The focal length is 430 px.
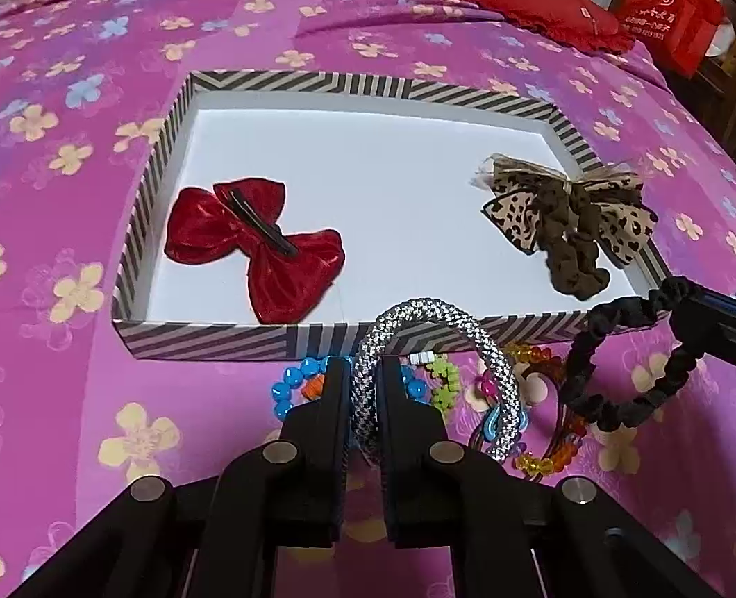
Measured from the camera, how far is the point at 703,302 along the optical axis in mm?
123

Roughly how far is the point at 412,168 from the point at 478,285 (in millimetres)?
107

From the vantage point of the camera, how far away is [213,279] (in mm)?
220

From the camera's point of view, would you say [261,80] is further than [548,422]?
Yes

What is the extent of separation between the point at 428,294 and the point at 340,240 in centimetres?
5.8

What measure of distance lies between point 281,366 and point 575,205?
223 mm

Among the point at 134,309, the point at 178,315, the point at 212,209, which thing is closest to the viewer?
the point at 134,309

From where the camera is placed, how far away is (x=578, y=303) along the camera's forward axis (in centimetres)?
25.6

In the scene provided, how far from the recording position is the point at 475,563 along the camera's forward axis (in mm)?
55

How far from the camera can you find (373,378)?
0.12m

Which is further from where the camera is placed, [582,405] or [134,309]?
[134,309]

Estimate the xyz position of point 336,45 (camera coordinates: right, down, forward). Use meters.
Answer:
(-0.036, -0.283, 0.419)

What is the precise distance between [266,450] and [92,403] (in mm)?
145

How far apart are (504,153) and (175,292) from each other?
281 millimetres

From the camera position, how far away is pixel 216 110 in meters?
0.31

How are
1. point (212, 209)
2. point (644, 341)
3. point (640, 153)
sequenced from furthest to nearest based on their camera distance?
point (640, 153)
point (644, 341)
point (212, 209)

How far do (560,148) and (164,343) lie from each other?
0.35 metres

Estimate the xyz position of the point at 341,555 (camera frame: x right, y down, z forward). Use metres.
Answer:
(-0.011, 0.109, 0.158)

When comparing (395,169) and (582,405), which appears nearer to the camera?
(582,405)

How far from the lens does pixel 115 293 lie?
0.16m

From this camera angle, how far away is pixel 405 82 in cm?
31.5

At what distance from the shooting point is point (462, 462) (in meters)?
0.08

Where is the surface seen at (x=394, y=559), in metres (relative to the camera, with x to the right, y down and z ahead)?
(0.011, 0.113, 0.160)
